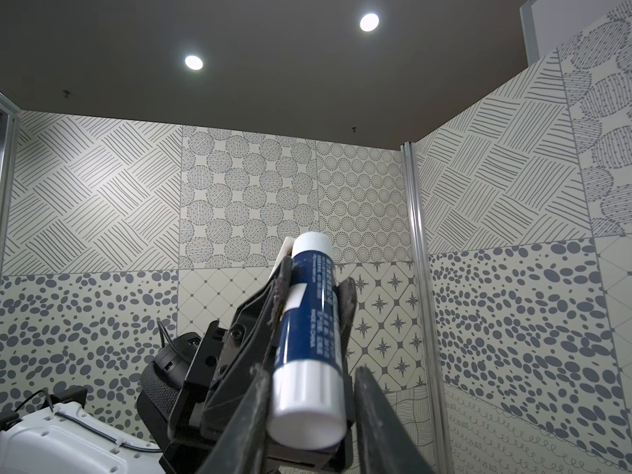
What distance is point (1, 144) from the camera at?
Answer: 51.6 cm
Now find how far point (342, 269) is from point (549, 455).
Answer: 53.3 cm
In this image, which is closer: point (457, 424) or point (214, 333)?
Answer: point (214, 333)
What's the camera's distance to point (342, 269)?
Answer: 75.0 cm
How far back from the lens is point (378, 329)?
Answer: 76.4 cm
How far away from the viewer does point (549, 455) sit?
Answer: 53.1 cm
